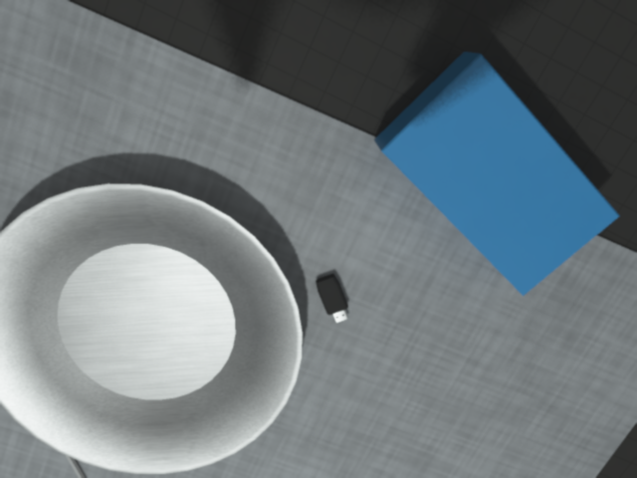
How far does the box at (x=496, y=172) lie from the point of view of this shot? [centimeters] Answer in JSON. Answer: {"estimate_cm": 27.6}
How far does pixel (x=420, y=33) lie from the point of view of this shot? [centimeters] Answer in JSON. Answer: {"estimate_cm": 28.3}
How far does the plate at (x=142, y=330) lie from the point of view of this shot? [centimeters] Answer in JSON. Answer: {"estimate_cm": 32.8}
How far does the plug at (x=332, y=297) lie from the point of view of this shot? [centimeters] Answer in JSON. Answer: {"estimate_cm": 32.1}
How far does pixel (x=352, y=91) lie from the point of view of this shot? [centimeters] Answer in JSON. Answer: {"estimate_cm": 29.1}
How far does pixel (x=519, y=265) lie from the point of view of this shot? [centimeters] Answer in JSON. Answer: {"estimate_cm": 29.3}
